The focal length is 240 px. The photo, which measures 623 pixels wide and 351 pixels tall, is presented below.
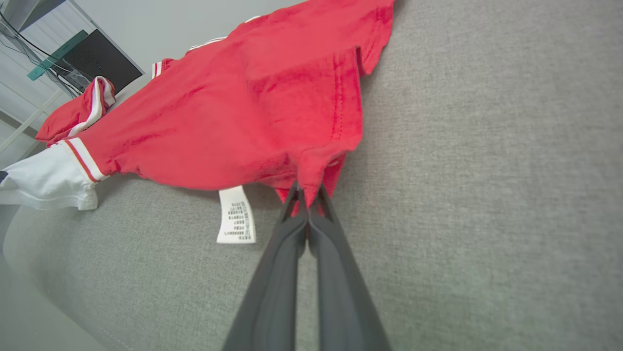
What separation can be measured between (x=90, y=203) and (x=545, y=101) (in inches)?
15.50

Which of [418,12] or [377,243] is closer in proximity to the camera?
[377,243]

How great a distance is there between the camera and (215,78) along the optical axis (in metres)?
0.25

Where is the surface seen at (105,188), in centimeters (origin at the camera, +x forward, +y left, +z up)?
(27.1, 23.9, -2.0)

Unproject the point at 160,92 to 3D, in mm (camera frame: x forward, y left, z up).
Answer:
(283, 180, 96)

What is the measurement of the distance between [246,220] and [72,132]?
0.48 meters

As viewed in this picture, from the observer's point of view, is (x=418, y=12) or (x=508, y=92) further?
(x=418, y=12)

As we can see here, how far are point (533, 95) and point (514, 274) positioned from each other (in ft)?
0.32

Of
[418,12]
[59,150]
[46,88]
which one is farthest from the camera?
[46,88]

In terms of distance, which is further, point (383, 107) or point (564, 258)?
point (383, 107)

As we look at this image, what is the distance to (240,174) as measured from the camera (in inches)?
6.52

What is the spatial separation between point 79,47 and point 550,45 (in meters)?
2.35

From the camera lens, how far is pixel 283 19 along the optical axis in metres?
0.27

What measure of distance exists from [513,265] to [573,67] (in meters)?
0.12

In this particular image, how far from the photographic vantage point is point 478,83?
0.14 meters

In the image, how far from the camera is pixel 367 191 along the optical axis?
0.441 feet

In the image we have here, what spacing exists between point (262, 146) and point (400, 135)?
3.74 inches

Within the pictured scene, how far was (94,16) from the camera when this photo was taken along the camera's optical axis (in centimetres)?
83.5

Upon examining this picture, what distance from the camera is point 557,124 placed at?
0.11 meters

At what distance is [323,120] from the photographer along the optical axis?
0.16 m

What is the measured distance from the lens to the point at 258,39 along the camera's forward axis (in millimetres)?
254

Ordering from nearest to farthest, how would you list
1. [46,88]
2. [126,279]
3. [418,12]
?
[126,279], [418,12], [46,88]

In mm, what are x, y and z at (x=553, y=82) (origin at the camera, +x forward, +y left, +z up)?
(125, -134, 49)
